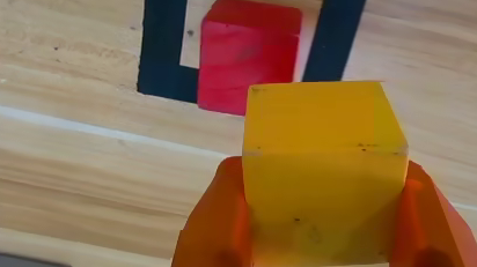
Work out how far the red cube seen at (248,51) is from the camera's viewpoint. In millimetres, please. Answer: 182
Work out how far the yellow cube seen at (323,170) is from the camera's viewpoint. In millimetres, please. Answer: 117
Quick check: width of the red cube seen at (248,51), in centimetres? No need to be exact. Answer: 4
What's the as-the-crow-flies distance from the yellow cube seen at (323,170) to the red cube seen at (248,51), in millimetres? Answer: 83
